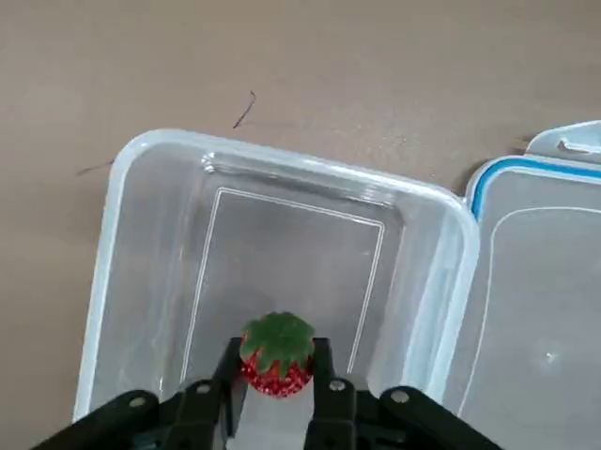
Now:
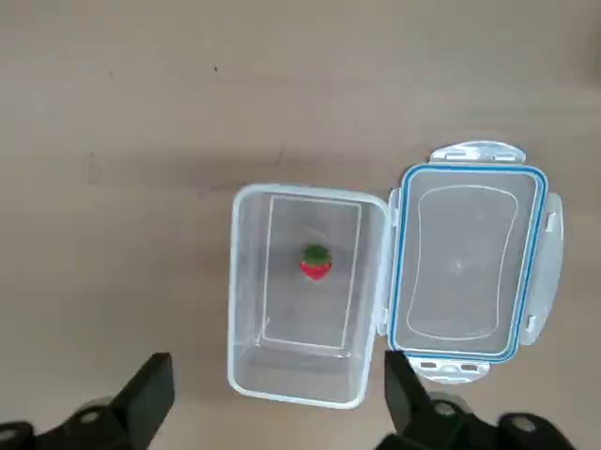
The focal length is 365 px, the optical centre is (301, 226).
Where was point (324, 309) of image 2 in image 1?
[292, 414]
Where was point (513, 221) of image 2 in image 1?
out of view
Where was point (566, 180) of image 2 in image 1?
out of view
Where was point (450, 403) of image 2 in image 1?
on the gripper
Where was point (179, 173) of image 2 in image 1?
[51, 121]
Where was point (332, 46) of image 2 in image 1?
out of view
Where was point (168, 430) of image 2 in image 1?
out of view
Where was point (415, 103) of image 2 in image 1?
[509, 45]
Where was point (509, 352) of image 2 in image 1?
out of view
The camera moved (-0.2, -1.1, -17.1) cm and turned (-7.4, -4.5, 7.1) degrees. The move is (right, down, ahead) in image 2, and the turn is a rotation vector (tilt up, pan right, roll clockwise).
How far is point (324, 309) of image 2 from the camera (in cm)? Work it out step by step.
In image 1: (292, 414)
Lens distortion: small
Without the rotation = (292, 414) rotated by (7.4, 4.5, -7.1) degrees = (340, 356)
Disparity in y = 356 - 309 = 47 px
Pixels from centre = 356 - 226 = 130 px
Depth = (focal length × move down - pixels from centre × move ahead) / disparity = (365 × (-1.1) - 130 × (-17.1)) / 47 = (-401.5 - (-2223)) / 47 = 1821.5 / 47 = 38.8 cm
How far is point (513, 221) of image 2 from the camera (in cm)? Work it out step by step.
In image 1: out of view, so can't triangulate
Estimated depth ≈ 33.7 cm
